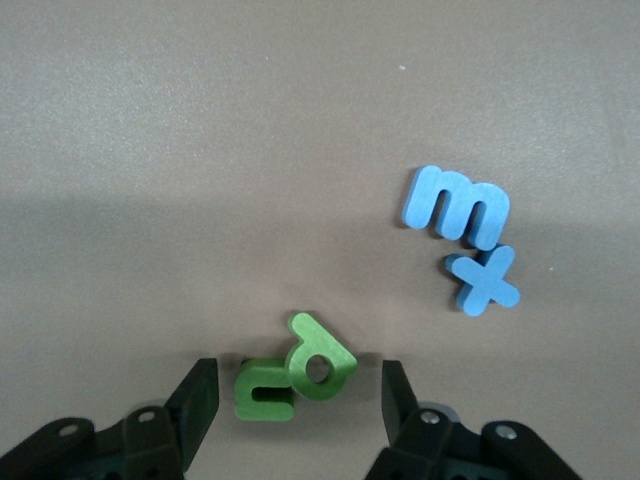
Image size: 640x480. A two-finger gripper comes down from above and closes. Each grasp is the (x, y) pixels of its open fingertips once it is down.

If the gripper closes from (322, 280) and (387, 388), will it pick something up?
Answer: No

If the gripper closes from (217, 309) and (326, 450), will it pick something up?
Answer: Yes

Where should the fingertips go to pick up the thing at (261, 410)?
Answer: [[212, 373], [377, 353]]

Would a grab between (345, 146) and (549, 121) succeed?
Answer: No

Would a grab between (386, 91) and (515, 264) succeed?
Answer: No

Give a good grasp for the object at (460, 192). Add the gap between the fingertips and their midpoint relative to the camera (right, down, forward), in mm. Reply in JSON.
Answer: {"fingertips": [[401, 149], [512, 324]], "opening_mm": 83, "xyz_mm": [53, -2, 150]}

